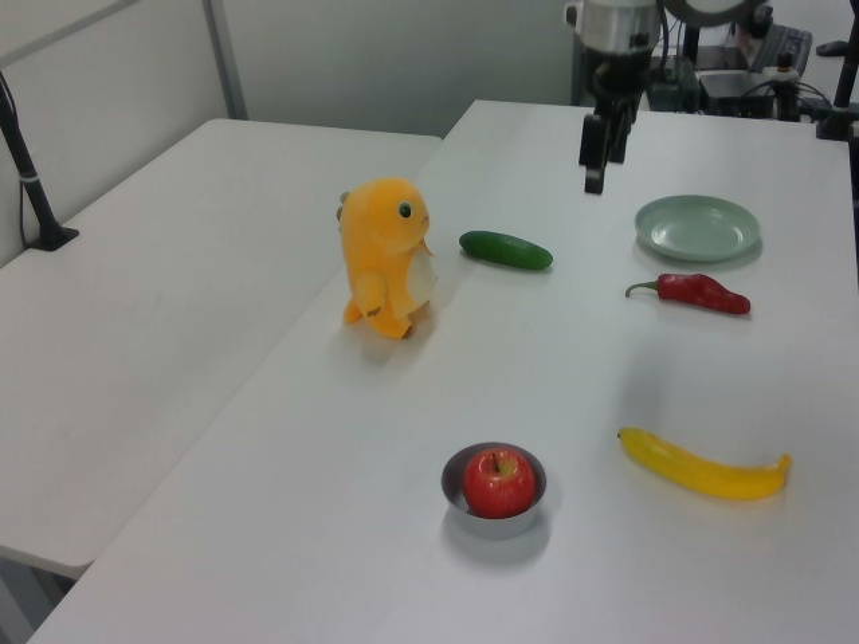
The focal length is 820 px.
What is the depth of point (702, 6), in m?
0.772
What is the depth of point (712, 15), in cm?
77.9
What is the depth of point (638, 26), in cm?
88.4
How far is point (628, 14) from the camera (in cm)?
87.5
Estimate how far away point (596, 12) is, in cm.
89.1
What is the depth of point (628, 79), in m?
0.925
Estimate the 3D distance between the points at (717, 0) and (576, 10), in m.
0.218
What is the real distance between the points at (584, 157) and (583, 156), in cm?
0.3
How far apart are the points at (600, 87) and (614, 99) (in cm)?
2.1
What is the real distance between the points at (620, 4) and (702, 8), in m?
0.120
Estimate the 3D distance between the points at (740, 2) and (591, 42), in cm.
18.4
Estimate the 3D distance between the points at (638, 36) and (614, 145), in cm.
12.7
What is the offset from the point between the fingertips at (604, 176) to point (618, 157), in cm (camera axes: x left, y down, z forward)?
-2.3, -2.9, 2.5
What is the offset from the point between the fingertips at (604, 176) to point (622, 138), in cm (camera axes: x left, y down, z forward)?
-2.4, -4.9, 0.8
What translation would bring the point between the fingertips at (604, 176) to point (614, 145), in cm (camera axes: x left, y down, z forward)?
0.4, -2.4, -7.0
